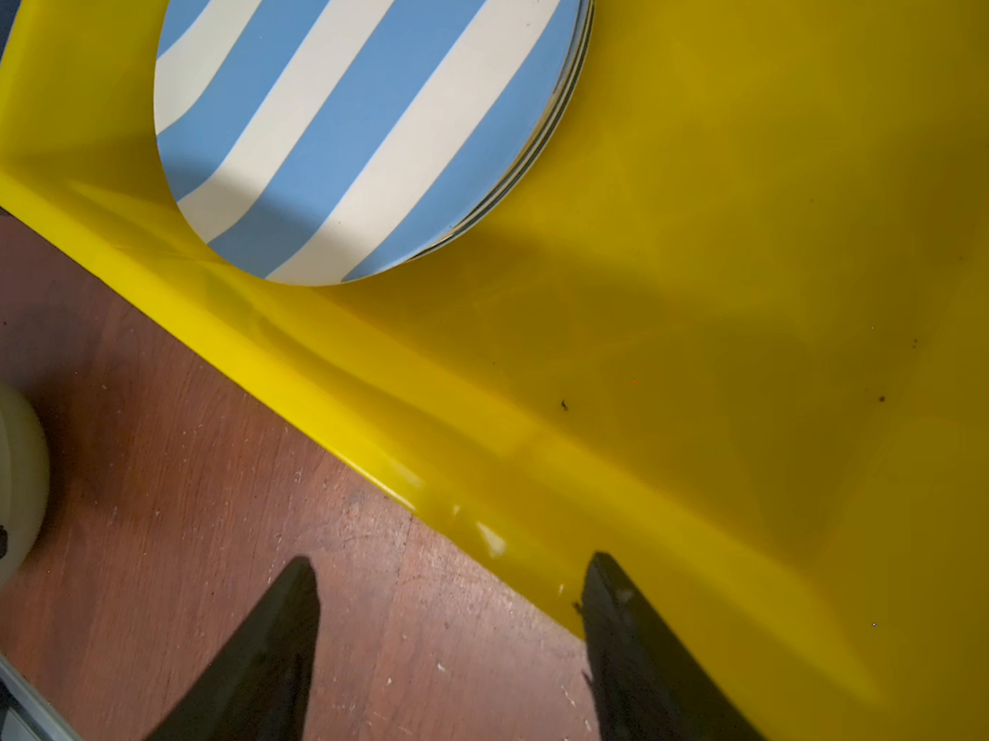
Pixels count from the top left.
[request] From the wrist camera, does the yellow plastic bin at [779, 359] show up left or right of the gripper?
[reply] right
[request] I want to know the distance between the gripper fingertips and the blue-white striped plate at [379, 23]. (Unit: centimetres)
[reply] 19.0
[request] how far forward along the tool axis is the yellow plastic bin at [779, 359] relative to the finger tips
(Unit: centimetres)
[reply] 7.9
